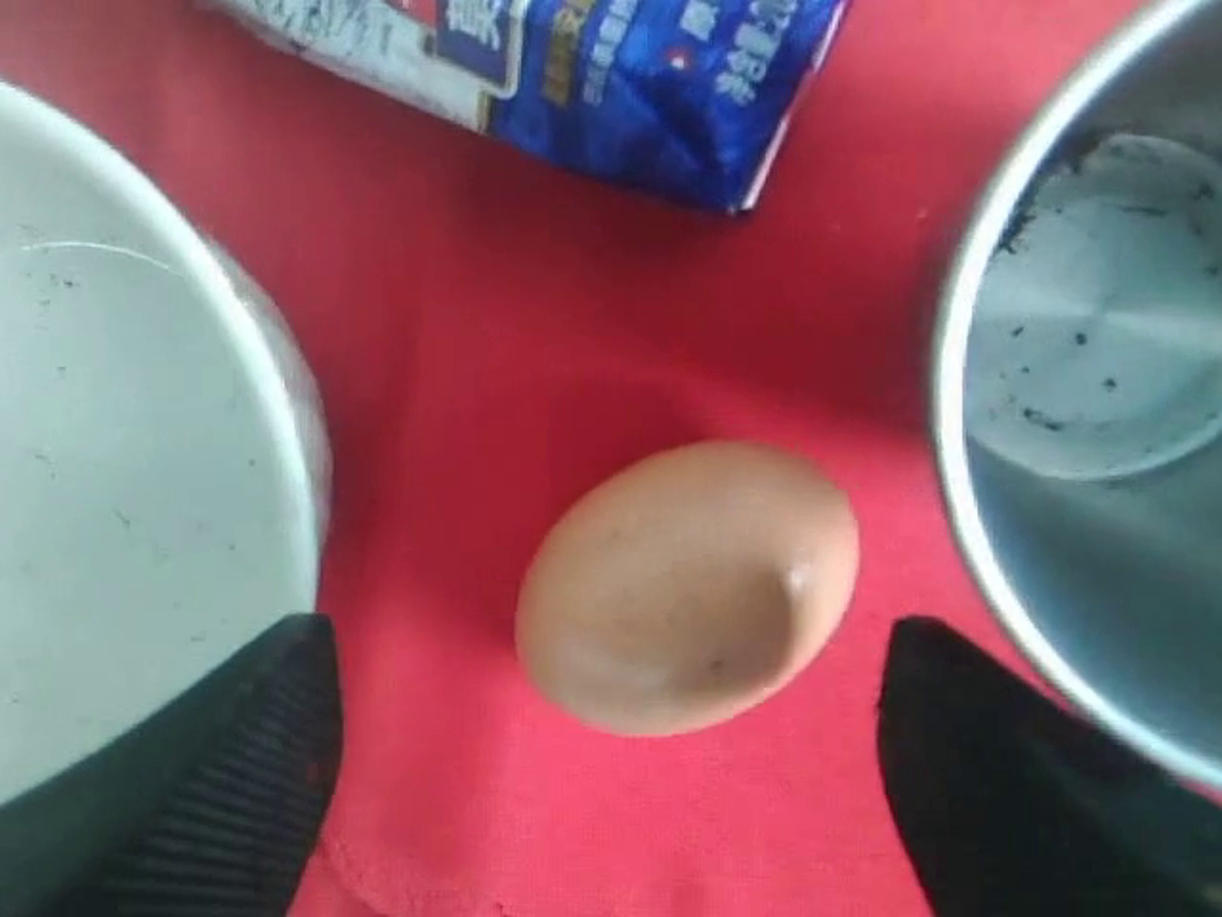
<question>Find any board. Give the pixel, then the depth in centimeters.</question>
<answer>I'd need a view that shows the board, and this one doesn't.</answer>
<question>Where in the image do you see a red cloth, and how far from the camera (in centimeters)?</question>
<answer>(573, 287), 16.5 cm</answer>
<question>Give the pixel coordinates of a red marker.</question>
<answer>I don't see the red marker anywhere in the frame.</answer>
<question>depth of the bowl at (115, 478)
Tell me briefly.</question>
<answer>From where the picture was taken, the bowl at (115, 478) is about 18.3 cm away.</answer>
